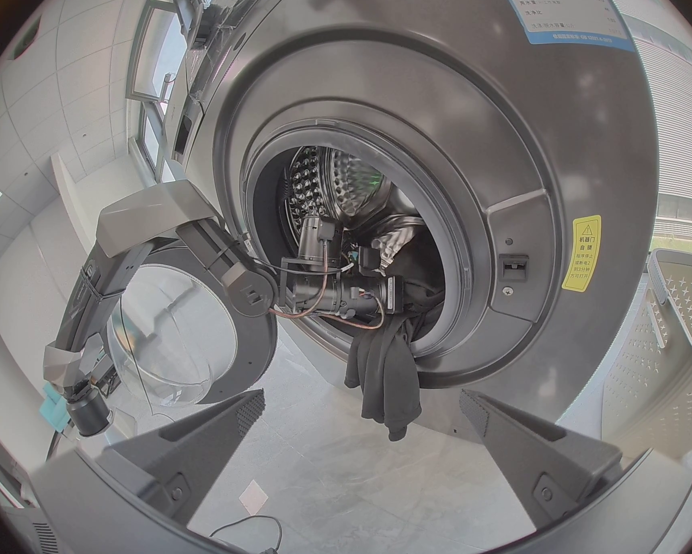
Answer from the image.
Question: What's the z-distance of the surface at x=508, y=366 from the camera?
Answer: around 16.8 cm

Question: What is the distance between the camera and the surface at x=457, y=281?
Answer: around 16.2 cm

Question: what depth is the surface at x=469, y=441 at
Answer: around 34.4 cm

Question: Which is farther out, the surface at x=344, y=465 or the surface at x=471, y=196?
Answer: the surface at x=344, y=465

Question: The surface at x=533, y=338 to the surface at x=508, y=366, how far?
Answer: around 5.3 cm

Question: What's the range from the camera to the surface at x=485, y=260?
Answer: around 13.8 cm

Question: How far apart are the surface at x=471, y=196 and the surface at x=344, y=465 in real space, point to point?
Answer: around 61.8 cm

